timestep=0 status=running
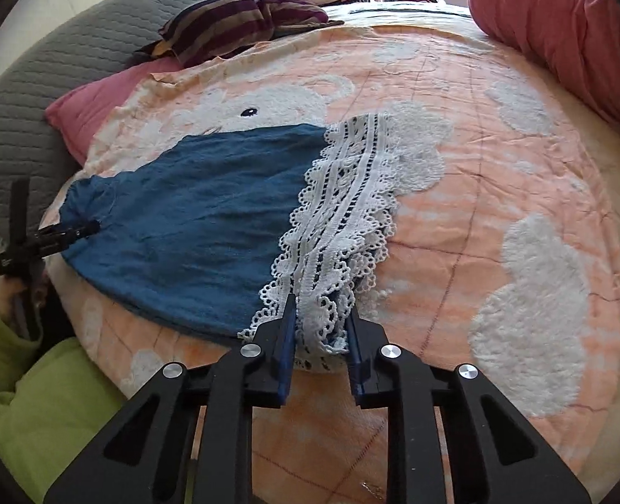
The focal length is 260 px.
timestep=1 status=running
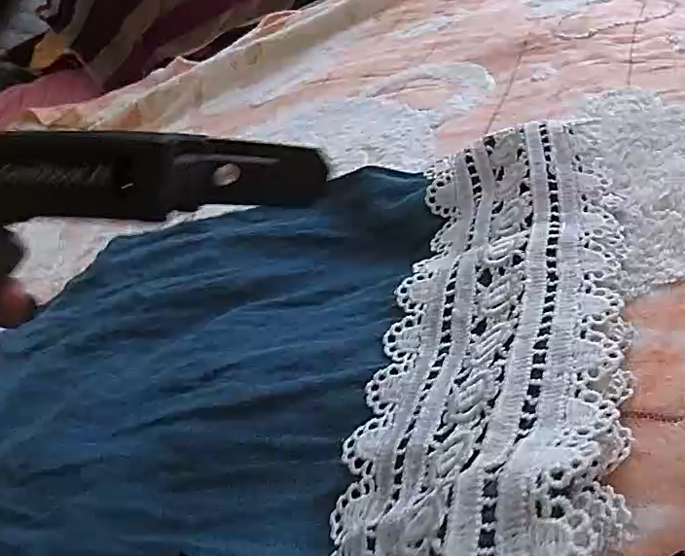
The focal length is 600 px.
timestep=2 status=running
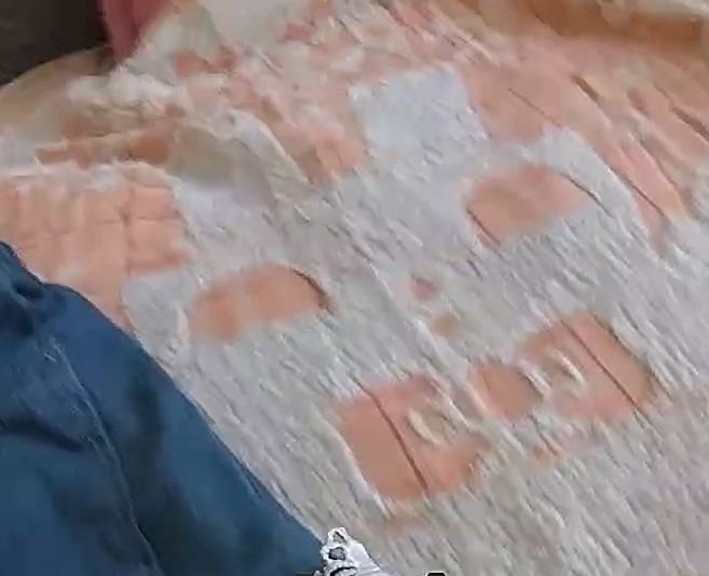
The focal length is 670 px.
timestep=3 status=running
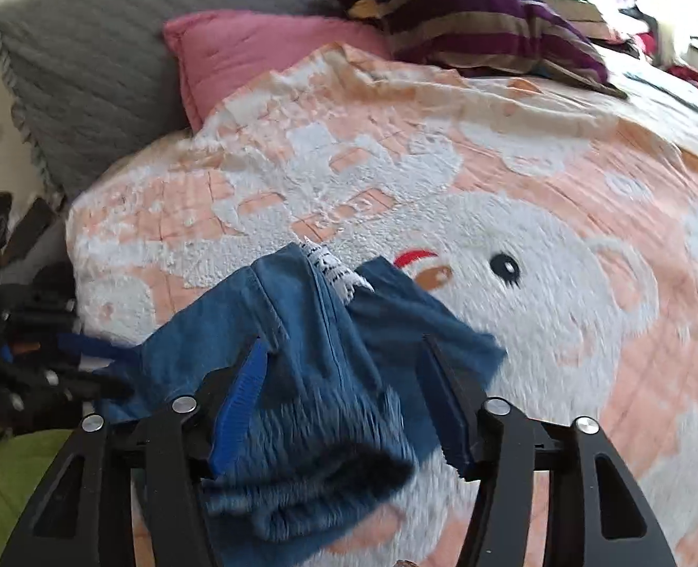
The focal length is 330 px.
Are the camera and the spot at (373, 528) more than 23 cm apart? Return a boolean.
false

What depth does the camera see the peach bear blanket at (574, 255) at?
23.3 cm

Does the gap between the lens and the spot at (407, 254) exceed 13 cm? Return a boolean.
true

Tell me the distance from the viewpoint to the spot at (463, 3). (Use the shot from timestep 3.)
43.0 cm

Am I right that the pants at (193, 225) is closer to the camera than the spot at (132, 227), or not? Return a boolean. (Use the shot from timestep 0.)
true

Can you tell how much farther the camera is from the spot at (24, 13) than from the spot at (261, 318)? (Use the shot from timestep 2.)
27.9 cm

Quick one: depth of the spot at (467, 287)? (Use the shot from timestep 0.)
12.2 cm

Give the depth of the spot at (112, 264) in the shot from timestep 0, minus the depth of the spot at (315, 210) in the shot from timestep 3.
-13.0 cm

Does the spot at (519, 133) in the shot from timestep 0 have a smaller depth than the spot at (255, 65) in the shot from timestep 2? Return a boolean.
true

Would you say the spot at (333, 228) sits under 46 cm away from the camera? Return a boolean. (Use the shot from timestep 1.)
true

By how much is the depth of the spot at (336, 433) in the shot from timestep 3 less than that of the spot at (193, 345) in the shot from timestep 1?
10.8 cm

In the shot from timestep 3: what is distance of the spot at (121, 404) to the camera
14.6 cm

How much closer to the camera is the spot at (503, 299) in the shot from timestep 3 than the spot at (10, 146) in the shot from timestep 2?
21.6 cm

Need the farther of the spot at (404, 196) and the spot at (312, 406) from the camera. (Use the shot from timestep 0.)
the spot at (404, 196)

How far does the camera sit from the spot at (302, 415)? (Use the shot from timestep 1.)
16.5 cm

